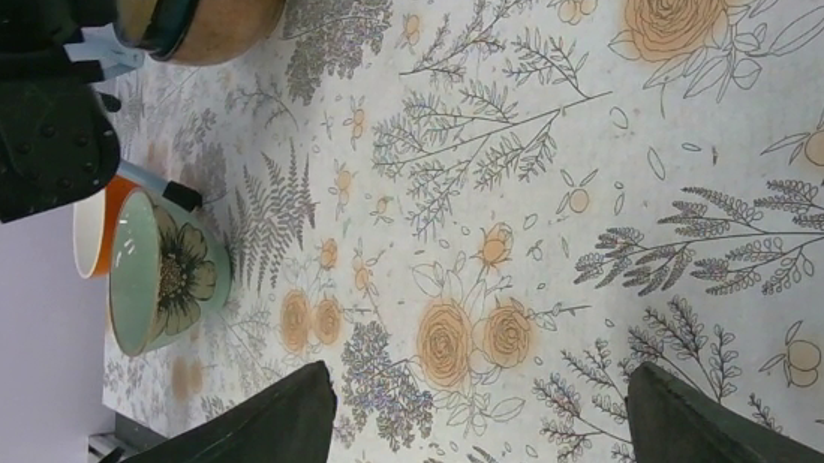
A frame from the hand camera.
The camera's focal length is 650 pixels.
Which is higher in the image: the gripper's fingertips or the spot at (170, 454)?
In the image, the gripper's fingertips appear higher than the spot at (170, 454).
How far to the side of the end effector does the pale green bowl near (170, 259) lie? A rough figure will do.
Close to 20 centimeters to the left.
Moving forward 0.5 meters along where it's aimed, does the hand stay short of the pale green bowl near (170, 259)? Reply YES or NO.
NO.
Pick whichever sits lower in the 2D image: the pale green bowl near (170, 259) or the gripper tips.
The gripper tips are lower in the 2D image.
